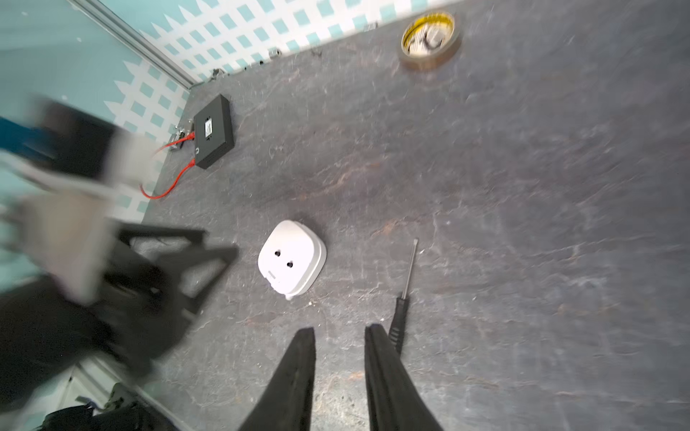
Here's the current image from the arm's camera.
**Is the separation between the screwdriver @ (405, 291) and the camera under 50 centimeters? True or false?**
True.

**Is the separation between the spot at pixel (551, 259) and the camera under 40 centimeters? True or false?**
True.

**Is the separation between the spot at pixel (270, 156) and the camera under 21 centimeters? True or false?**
False.

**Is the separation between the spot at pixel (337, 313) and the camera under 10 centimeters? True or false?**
False.

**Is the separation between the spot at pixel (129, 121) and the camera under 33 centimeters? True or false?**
False.

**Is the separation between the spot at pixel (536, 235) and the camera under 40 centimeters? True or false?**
True.

